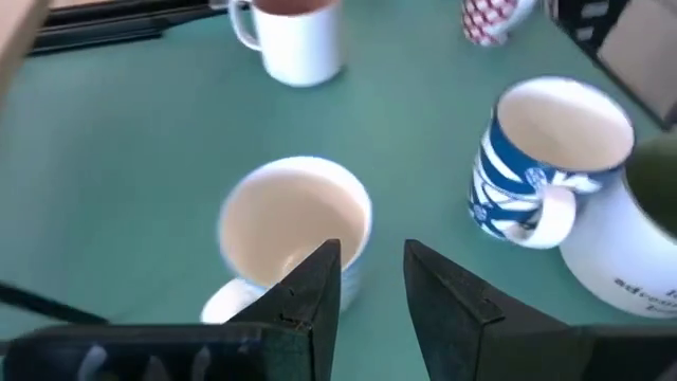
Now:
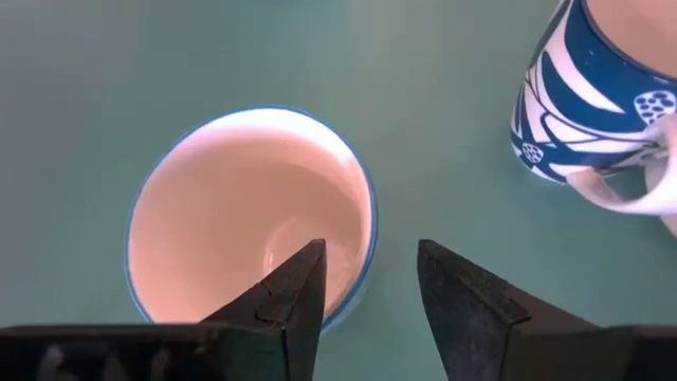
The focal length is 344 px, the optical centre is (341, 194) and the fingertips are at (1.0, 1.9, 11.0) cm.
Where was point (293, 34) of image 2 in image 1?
[319, 116]
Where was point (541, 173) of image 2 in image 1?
[487, 229]
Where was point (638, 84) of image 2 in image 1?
[524, 163]
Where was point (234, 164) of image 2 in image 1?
[286, 188]
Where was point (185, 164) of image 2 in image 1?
[257, 187]
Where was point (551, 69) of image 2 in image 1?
[484, 154]
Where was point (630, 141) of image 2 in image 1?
[530, 201]
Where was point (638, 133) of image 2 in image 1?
[532, 196]
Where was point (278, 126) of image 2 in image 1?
[315, 172]
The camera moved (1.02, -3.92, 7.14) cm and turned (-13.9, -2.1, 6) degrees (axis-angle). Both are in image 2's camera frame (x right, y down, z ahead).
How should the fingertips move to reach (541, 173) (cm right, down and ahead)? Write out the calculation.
Match in image 1: (487, 229)
Lens distortion: small
Corrected for the turn = (487, 229) rotated by (13.9, 2.1, -6) degrees = (502, 128)
Disparity in y = 128 - 173 = -45 px
Pixels from centre = 128 - 194 = -66 px
Depth = (focal length × move down - pixels from centre × move ahead) / disparity = (344 × (-3.92) - (-66) × 7.14) / (-45) = (-1348.48 - (-471.24)) / (-45) = -877.24 / (-45) = 19.5 cm
Right of the camera = (x - centre x) × depth / focal length = (541 - 341) × 19.5 / 344 = 11.3 cm
Down from the camera = (y - centre y) × depth / focal length = (173 - 194) × 19.5 / 344 = -1.2 cm
Offset = (right, down, depth) - fingertips = (11.3, -1.2, 19.5) - (1.0, 1.9, 11.0) = (10.3, -3.1, 8.5) cm
Between the fingers? no
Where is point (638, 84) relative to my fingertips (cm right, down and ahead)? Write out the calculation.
Match in image 1: (524, 163)
Lens distortion: small
Corrected for the turn = (524, 163) rotated by (13.9, 2.1, -6) degrees = (543, 52)
Disparity in x = 543 - 638 = -95 px
Pixels from centre = 543 - 341 = 202 px
Depth = (focal length × move right - pixels from centre × move ahead) / disparity = (344 × 1.02 - 202 × 7.14) / (-95) = (350.88 - 1442.28) / (-95) = -1091.4 / (-95) = 11.5 cm
Right of the camera ≈ 10.1 cm
Down from the camera ≈ -3.7 cm
Offset = (right, down, depth) - fingertips = (10.1, -3.7, 11.5) - (1.0, 1.9, 11.0) = (9.1, -5.6, 0.5) cm
Between the fingers? no
